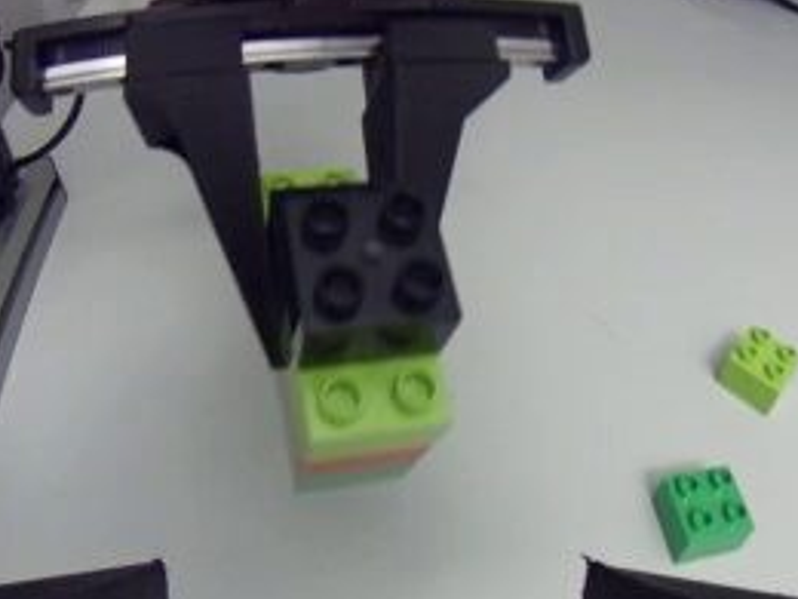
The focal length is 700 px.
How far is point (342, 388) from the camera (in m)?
0.145
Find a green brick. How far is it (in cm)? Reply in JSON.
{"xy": [701, 502], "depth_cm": 25.4}
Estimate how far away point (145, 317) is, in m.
0.359
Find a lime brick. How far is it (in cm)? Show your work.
Location: (372, 407)
Edges: (291, 417), (447, 399)
Size in pixels = sqrt((447 - 291)**2 + (417 - 399)**2) = 157 px
Physical size ~ 3.3 cm
Distance = focal length * physical size / size in pixels = 700 * 3.3 / 157 = 14.7 cm
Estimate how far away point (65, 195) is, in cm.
43.5
